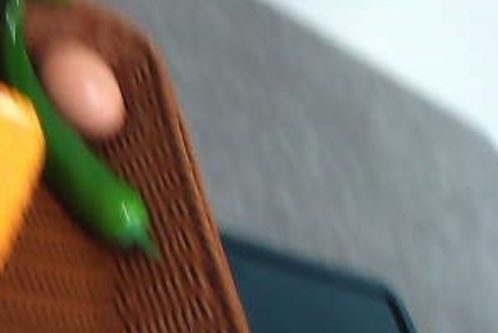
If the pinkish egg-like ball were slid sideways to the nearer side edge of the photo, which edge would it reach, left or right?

Left.

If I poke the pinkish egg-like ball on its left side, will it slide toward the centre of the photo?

Yes.

